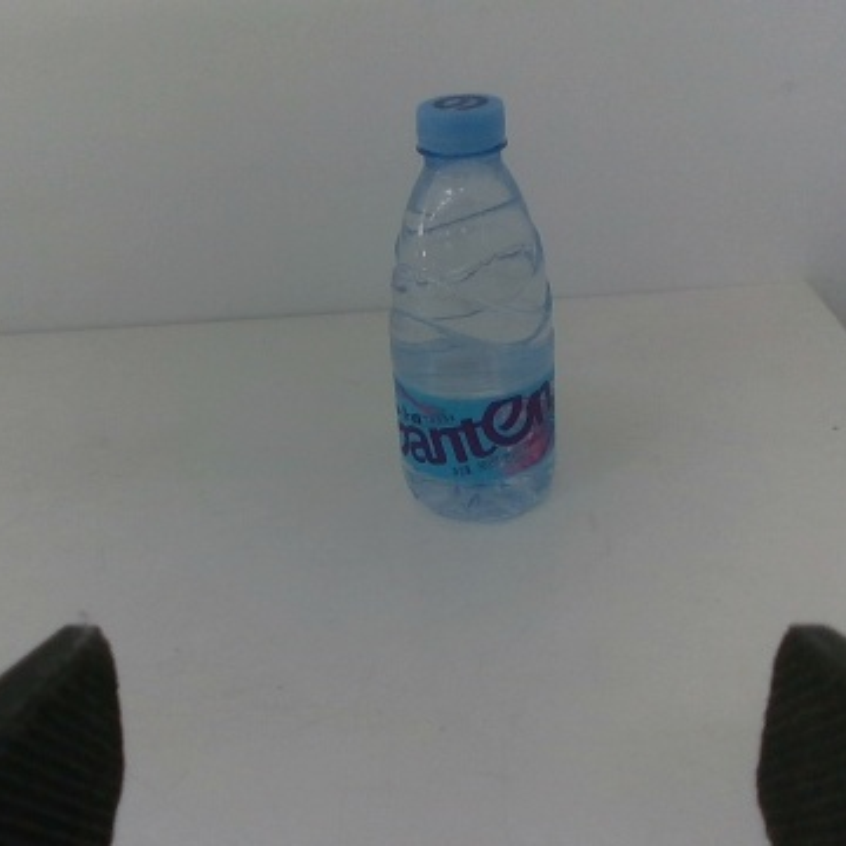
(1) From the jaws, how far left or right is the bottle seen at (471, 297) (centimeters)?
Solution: right by 2.4
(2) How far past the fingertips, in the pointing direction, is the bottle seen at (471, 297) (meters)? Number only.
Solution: 0.282
